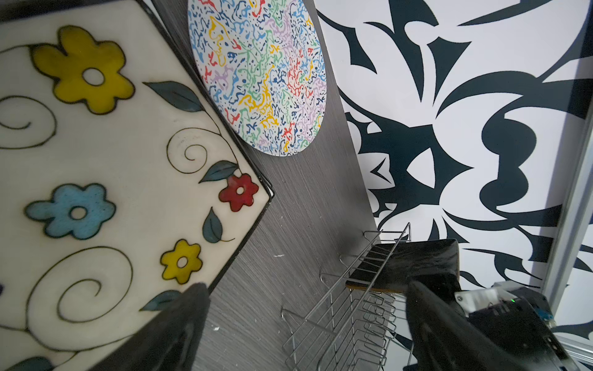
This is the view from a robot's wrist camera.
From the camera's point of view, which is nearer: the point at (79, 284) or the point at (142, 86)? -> The point at (79, 284), by the look of it.
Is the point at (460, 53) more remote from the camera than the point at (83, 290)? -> Yes.
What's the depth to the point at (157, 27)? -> Close to 16.4 cm.
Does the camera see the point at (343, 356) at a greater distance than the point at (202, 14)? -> Yes.
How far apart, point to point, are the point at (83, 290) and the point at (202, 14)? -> Close to 25.1 cm.
